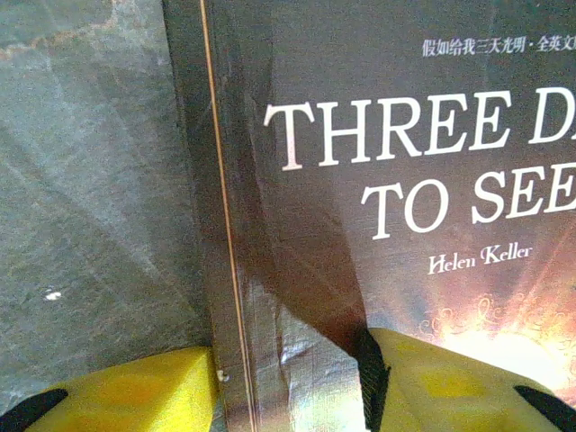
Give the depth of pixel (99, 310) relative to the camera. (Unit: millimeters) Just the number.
80
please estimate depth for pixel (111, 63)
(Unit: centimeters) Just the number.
6.7
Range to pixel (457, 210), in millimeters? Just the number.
96
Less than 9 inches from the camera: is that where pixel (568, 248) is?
yes
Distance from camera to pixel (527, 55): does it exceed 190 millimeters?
no
